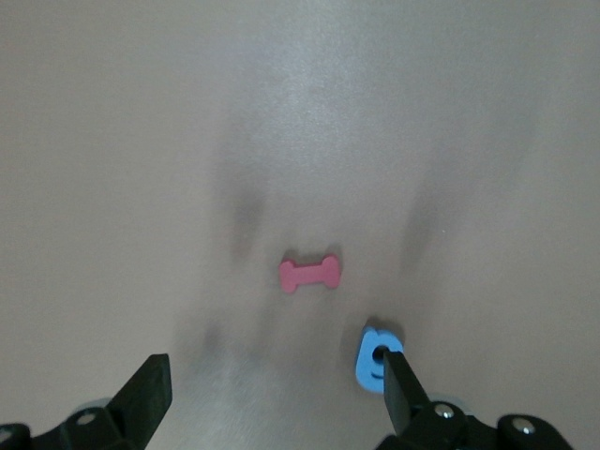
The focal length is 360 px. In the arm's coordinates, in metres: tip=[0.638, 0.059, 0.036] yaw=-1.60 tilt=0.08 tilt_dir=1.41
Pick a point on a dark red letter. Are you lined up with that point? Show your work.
Dark red letter: at (309, 274)
Spot straight below the gripper: (288, 323)
Error right in the picture ≈ 0.012 m
Error up in the picture ≈ 0.031 m
Picture right, in the arm's axes = (cos(yaw), sin(yaw)) = (cos(-1.60), sin(-1.60)) = (-0.029, -1.000)
Picture up, in the arm's axes = (-sin(yaw), cos(yaw)) = (1.000, -0.029)
Move = error right × picture right + error up × picture up = 0.012 × (-0.029, -1.000) + 0.031 × (1.000, -0.029) = (0.031, -0.013) m
Target = tip + move = (0.638, 0.059) + (0.031, -0.013) = (0.669, 0.046) m
Length of the move = √(0.031² + (-0.013)²) = 0.034 m
Lined up (within 0.02 m)? 0.034 ≥ 0.02, so no
